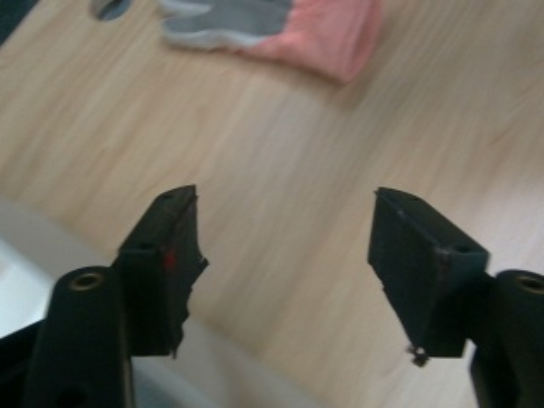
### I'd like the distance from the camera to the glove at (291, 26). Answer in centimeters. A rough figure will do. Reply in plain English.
I'd say 30 cm.

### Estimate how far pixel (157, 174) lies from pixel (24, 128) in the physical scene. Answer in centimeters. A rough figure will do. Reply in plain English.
Close to 15 cm.

